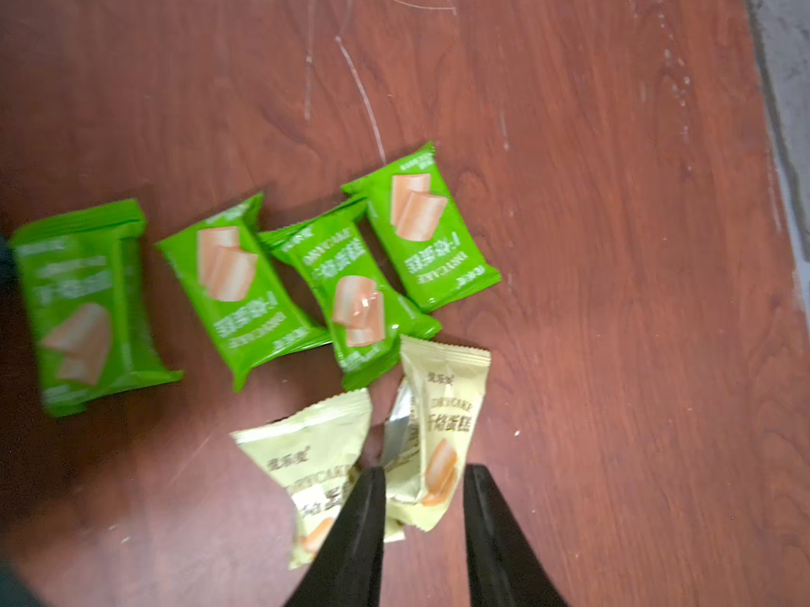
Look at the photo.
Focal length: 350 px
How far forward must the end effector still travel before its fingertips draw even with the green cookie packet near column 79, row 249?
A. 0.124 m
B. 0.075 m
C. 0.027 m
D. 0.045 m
B. 0.075 m
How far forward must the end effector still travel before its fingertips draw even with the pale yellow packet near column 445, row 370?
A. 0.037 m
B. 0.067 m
B. 0.067 m
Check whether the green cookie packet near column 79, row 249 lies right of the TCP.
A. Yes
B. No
B. No
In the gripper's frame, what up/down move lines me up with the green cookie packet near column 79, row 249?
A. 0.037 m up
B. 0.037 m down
A. 0.037 m up
